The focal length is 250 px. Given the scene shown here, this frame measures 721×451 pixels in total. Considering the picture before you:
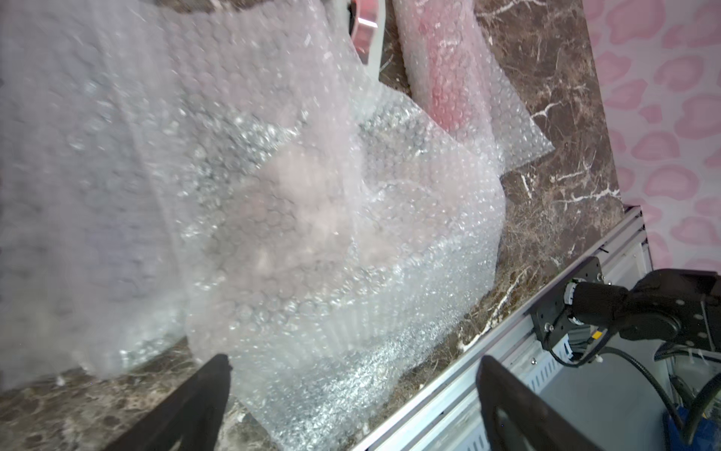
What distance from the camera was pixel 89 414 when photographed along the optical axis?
0.591 feet

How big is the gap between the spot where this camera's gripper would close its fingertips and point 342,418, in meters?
0.211

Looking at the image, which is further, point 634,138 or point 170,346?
point 634,138

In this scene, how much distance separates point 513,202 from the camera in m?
0.381

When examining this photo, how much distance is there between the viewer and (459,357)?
12.86 inches

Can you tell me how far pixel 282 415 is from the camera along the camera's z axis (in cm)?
23.0

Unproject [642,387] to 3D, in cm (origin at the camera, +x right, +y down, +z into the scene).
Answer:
(61.1, 31.9, 52.9)

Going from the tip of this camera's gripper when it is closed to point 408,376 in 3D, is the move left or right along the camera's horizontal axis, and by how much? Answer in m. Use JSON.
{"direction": "right", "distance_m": 0.066}

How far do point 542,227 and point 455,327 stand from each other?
23.1 centimetres

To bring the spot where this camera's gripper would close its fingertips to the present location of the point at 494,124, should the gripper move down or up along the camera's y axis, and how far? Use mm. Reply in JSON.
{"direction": "up", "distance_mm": 151}

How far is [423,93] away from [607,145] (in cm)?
49.1

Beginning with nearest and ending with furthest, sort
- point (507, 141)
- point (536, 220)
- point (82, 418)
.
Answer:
point (82, 418)
point (507, 141)
point (536, 220)

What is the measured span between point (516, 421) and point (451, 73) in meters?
0.279

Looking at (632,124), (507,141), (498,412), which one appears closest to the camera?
(498,412)

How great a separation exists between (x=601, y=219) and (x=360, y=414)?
562 millimetres

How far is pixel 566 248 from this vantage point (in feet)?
1.435

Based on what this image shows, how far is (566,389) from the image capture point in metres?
0.416

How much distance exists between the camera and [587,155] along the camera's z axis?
18.68 inches

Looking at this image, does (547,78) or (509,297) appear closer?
(509,297)

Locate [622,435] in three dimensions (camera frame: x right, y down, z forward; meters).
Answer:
(0.524, 0.382, 0.487)

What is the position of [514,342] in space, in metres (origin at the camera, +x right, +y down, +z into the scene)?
(0.239, 0.162, 0.371)

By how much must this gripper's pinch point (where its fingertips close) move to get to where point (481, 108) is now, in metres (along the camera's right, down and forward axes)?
(0.134, -0.163, 0.165)

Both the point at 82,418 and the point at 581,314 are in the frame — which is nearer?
the point at 82,418

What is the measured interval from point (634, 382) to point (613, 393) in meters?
0.085

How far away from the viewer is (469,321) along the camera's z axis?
337 mm

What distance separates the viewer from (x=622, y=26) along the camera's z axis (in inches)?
19.80

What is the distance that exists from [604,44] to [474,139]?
56.4 cm
